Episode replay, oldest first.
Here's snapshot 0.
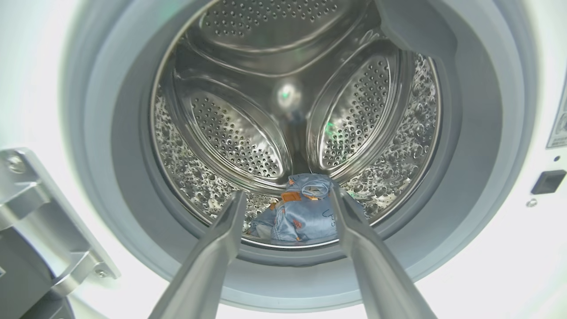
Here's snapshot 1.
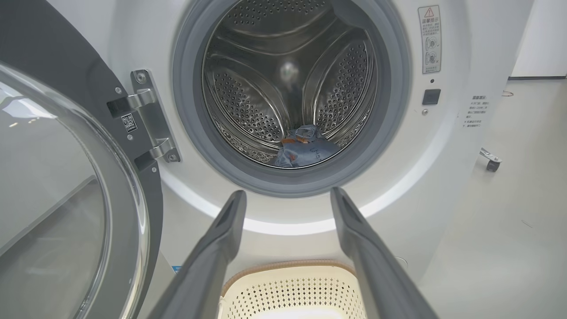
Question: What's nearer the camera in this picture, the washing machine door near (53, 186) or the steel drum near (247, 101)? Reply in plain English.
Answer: The washing machine door is nearer.

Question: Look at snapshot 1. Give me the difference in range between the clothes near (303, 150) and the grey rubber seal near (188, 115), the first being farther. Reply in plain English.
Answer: 17.6 cm more distance.

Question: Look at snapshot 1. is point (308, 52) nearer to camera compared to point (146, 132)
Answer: No

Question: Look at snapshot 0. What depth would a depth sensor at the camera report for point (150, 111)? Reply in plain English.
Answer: Somewhere near 19.3 cm.

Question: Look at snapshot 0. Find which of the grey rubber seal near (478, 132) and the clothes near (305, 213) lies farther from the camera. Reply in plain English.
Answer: the clothes

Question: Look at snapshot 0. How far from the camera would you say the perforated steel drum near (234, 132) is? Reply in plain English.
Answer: Depth: 49.3 cm.

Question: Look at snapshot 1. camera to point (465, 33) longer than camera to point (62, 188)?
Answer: Yes

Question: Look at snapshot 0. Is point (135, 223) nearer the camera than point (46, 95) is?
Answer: No

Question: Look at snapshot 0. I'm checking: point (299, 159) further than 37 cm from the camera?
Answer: Yes

